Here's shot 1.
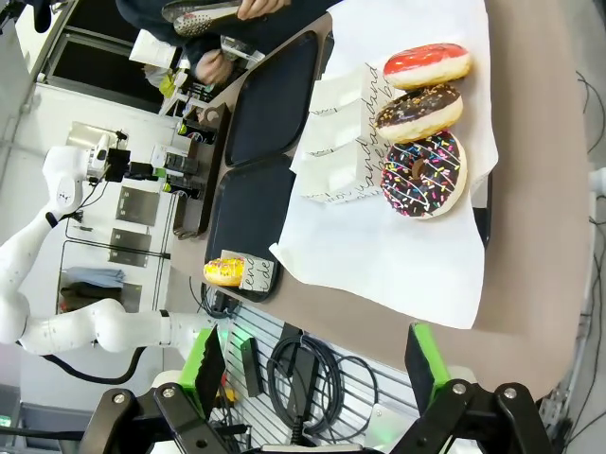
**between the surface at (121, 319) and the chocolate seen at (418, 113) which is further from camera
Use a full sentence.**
Of the two, the surface at (121, 319) and the chocolate seen at (418, 113), the farther is the surface at (121, 319).

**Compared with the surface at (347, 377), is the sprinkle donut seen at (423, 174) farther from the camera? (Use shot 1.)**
No.

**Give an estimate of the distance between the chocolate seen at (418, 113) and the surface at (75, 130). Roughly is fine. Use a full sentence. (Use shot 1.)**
The real-world distance between the chocolate seen at (418, 113) and the surface at (75, 130) is approximately 377 cm.

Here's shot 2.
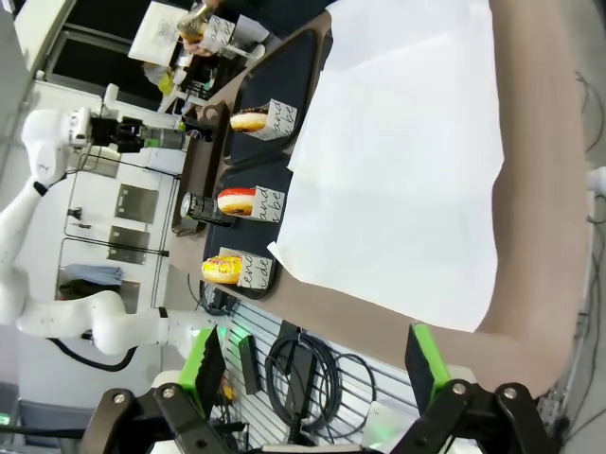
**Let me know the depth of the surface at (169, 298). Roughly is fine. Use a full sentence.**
The distance from the camera to the surface at (169, 298) is 373 cm.

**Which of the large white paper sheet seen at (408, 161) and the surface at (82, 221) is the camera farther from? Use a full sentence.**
Of the large white paper sheet seen at (408, 161) and the surface at (82, 221), the one sitting further away is the surface at (82, 221).

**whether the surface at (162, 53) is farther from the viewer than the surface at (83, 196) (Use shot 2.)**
No.

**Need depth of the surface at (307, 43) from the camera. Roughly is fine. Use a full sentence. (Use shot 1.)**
Measured from the camera, the surface at (307, 43) is 58 cm away.

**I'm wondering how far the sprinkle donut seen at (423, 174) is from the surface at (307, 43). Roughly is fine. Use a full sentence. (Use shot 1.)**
distance from the surface at (307, 43) to the sprinkle donut seen at (423, 174) is roughly 42 cm

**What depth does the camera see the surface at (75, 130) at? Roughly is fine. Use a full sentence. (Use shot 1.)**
The surface at (75, 130) sits 299 cm from the camera.

